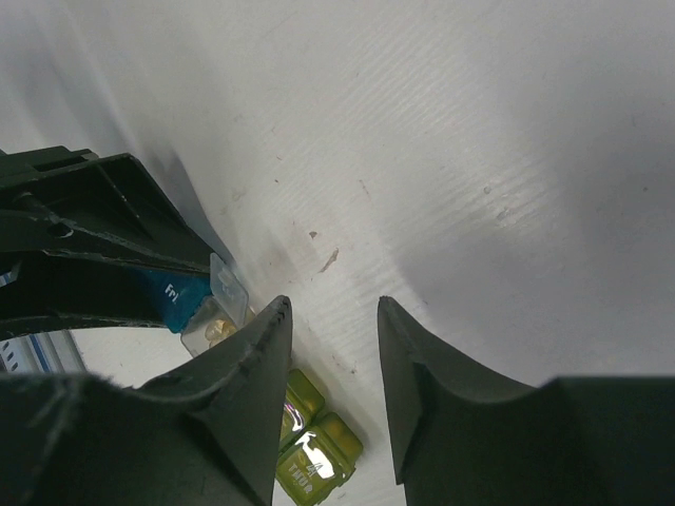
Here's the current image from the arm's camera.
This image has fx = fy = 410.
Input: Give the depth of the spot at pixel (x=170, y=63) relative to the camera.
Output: 0.243 m.
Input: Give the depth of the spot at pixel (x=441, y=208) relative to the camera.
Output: 0.180 m.
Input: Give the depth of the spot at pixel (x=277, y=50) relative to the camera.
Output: 0.208 m.
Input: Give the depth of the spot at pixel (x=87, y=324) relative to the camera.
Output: 0.219 m.
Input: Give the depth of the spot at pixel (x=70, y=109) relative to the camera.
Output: 0.291 m.
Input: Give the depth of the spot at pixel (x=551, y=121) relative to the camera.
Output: 0.157 m.
